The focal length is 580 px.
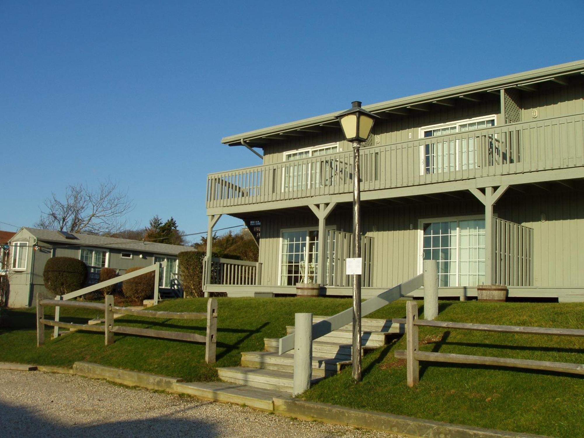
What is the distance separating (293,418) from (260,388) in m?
1.58

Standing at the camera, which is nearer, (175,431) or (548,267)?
(175,431)

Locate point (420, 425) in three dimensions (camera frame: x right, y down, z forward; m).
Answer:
(1.44, 2.32, 6.58)

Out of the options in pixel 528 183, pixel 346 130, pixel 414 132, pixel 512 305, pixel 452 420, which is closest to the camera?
pixel 452 420

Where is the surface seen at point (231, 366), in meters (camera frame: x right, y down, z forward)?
(-1.09, 2.63, 10.45)

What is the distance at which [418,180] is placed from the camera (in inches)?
606

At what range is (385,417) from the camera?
6926mm

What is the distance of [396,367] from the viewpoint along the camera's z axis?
336 inches

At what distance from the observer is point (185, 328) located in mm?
13047

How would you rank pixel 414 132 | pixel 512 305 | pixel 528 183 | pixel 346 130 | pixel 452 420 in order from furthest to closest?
pixel 414 132
pixel 528 183
pixel 512 305
pixel 346 130
pixel 452 420

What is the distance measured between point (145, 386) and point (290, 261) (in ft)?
34.7

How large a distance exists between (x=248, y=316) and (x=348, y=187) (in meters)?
5.35

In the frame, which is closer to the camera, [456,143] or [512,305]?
[512,305]

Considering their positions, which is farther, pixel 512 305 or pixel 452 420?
pixel 512 305

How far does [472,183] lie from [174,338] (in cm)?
809

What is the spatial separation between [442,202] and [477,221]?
117 cm

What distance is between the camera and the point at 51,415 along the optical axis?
8125 mm

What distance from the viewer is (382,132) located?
1862cm

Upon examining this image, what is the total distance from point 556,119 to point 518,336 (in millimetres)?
6566

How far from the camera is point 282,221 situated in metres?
20.7

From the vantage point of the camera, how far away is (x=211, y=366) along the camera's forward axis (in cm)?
1034

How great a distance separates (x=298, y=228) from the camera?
20.1 meters

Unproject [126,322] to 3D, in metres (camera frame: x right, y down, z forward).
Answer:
(-4.21, 2.65, 14.91)
